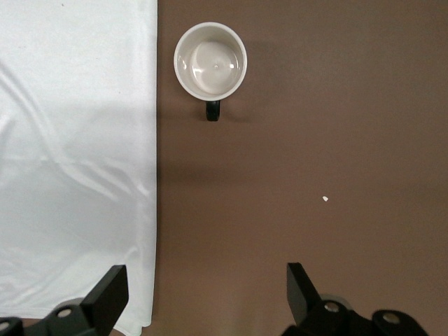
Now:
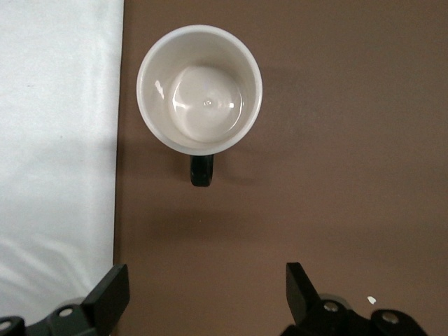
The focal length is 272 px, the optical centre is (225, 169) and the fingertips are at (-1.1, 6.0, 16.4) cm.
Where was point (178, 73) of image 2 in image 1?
[195, 47]
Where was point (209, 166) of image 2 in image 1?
[217, 108]
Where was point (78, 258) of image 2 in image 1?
[134, 173]
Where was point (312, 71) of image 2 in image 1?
[285, 43]
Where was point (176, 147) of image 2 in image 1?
[196, 96]
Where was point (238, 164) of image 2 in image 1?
[236, 108]
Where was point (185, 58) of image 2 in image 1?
[199, 38]
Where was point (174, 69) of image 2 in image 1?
[193, 46]
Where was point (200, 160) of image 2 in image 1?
[211, 104]
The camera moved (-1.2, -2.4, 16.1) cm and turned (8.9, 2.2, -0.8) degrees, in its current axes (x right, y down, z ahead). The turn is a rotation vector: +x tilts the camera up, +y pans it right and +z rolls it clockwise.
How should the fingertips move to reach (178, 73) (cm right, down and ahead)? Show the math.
In image 1: (195, 47)
Lens distortion: small
Corrected for the turn = (195, 47) rotated by (-8.9, -2.2, 0.8) degrees = (188, 94)
Disparity in y = 94 - 73 = 21 px
Pixels from centre = 94 - 169 = -75 px
Depth = (focal length * move down - pixels from centre * move ahead) / disparity = (272 * (-2.4) - (-75) * 16.1) / 21 = (-652.8 - (-1207.5)) / 21 = 554.7 / 21 = 26.4 cm
Right of the camera = (x - centre x) * depth / focal length = (178 - 225) * 26.4 / 272 = -4.6 cm
Down from the camera = (y - centre y) * depth / focal length = (73 - 169) * 26.4 / 272 = -9.3 cm
Offset = (right, down, depth) - fingertips = (-4.6, -9.3, 26.4) - (-1.1, 6.0, 16.4) = (-3.5, -15.3, 10.0) cm
Between the fingers? no
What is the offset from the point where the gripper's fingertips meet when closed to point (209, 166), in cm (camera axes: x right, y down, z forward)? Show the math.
In image 1: (217, 108)
Lens distortion: small
Corrected for the turn = (217, 108) rotated by (-8.9, -2.2, 0.8) degrees = (207, 151)
Disparity in y = 151 - 166 = -15 px
Pixels from centre = 151 - 169 = -18 px
Depth = (focal length * move down - pixels from centre * move ahead) / disparity = (272 * (-2.4) - (-18) * 16.1) / (-15) = (-652.8 - (-289.8)) / (-15) = -363 / (-15) = 24.2 cm
Right of the camera = (x - centre x) * depth / focal length = (209 - 225) * 24.2 / 272 = -1.4 cm
Down from the camera = (y - centre y) * depth / focal length = (166 - 169) * 24.2 / 272 = -0.3 cm
Offset = (right, down, depth) - fingertips = (-1.4, -0.3, 24.2) - (-1.1, 6.0, 16.4) = (-0.3, -6.3, 7.8) cm
Between the fingers? no
